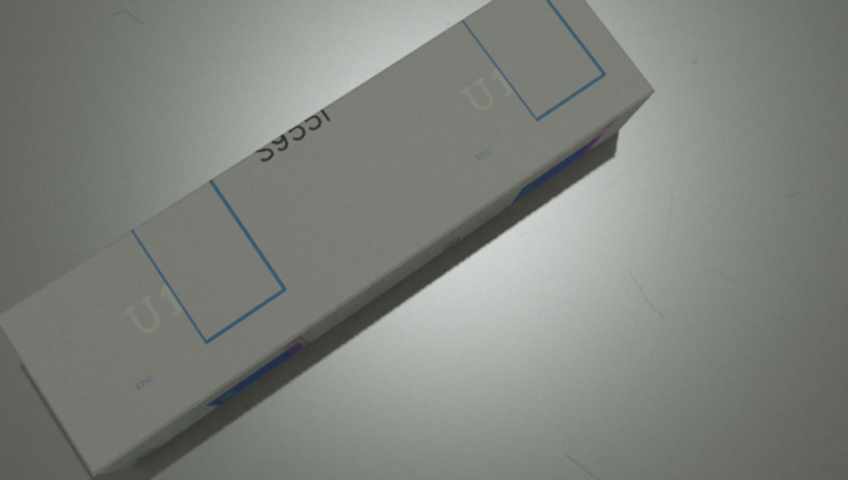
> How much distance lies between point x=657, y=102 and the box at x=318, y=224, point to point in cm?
12.6 centimetres.
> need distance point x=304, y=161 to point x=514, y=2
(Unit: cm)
7.7 centimetres.
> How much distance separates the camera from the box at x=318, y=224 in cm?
22.9 centimetres.
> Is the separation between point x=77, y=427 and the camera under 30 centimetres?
Yes.
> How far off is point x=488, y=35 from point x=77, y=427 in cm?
15.5 centimetres.
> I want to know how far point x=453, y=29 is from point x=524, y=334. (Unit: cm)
9.6 centimetres.
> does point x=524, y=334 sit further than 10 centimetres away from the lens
Yes.
